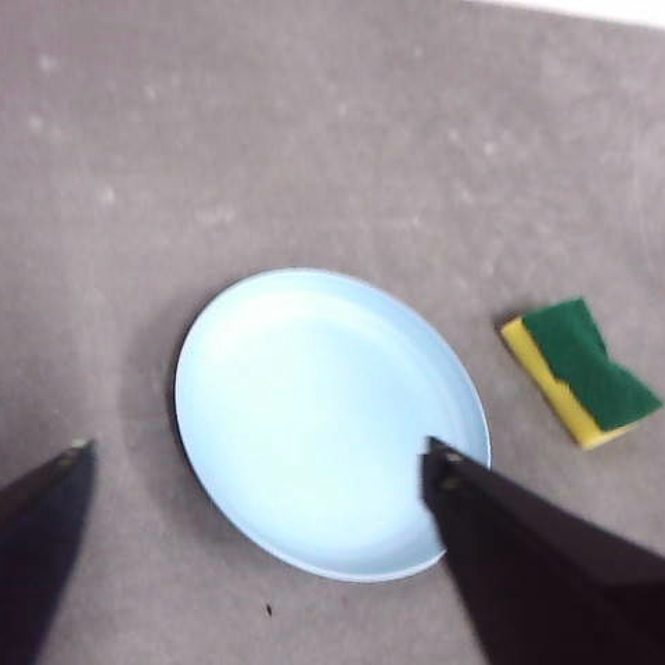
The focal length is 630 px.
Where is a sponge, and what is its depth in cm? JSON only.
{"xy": [596, 395], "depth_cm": 45.1}
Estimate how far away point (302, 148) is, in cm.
54.4
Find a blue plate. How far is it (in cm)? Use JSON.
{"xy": [315, 384], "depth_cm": 41.2}
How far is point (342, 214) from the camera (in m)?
0.52
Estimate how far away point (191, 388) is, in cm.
37.8
